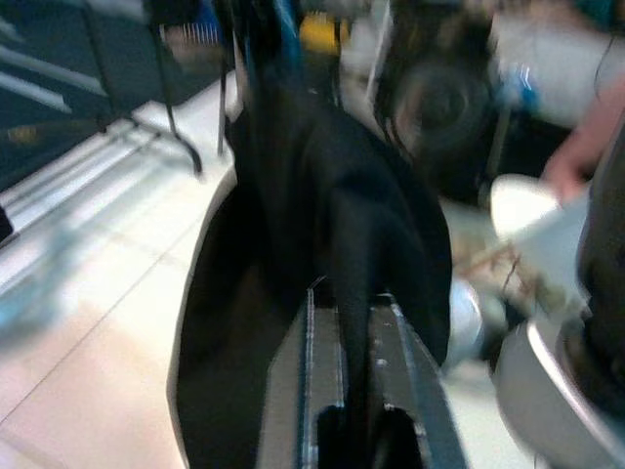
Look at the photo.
how far away is the spot at 506,295 from the camera in this shot Answer: 38.4cm
Can you estimate how far the spot at 568,362 is from the spot at 335,351? Answer: 26.2cm
How far is the spot at 318,376 from where the picture was taken? Answer: 6.7cm
How far is it from the spot at 347,169 over to the spot at 318,376? Answer: 5.4cm
For the spot at 568,362 and the spot at 136,300, which is farther from the camera? Answer: the spot at 136,300
camera-to-spot at 347,169 minus camera-to-spot at 335,351? Answer: 3.1cm
How far is the spot at 351,266 from where the picture was taken? Answer: 8.5cm
